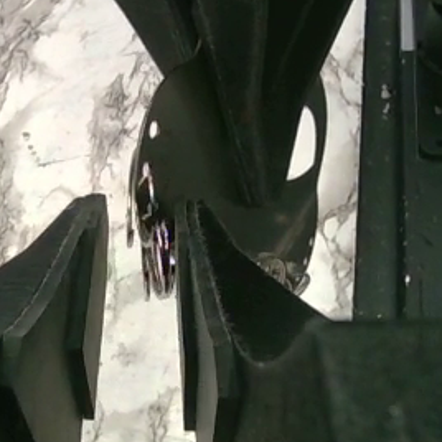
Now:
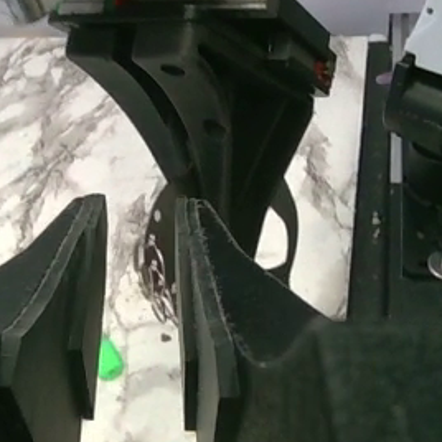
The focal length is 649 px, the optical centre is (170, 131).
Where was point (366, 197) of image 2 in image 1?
[374, 67]
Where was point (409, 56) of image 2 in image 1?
out of view
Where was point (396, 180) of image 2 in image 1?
[408, 47]
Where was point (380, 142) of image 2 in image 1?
[388, 3]
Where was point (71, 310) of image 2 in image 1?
on the gripper
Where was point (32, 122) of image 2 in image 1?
out of view
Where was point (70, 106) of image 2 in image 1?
out of view
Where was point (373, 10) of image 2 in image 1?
out of view
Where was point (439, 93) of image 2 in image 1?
out of view
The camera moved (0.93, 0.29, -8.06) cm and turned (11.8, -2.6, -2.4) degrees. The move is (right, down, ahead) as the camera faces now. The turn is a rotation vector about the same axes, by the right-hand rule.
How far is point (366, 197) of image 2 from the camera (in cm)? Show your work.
In image 1: (374, 67)
Lens distortion: small
Corrected for the turn = (374, 67) rotated by (-11.8, 2.6, 2.4) degrees = (407, 211)
Disparity in x = 407 − 366 = 41 px
Pixels from centre = 407 − 170 = 237 px
Depth = (focal length × move right − pixels from centre × move ahead) / disparity = (649 × 0.93 − 237 × (-8.06)) / 41 = (603.57 − (-1910.22)) / 41 = 2513.79 / 41 = 61.3 cm
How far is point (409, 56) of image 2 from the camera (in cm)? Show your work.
In image 1: out of view, so can't triangulate
Depth by eye ≈ 50.0 cm
